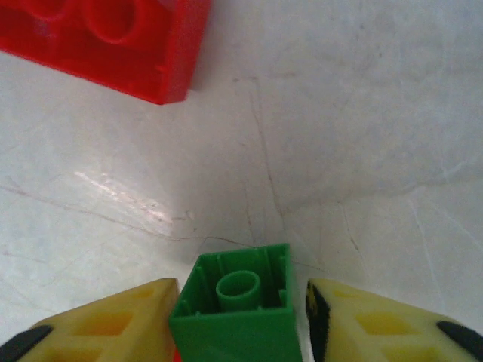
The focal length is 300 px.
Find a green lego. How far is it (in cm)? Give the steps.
Location: (234, 320)
Edge pixels: (170, 316), (292, 302)
Size in pixels = √((292 - 170)² + (316 - 302)²) = 123 px
Real size ≈ 3.1 cm
Depth = focal length × real size / size in pixels = 300 × 3.1 / 123 = 7.6 cm
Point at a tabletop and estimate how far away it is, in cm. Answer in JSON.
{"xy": [339, 113], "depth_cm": 8.3}
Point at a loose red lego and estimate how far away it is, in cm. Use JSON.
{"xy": [113, 38], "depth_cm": 6.4}
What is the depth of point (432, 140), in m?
0.082
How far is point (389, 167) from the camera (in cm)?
8.6
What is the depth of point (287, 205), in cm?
9.4
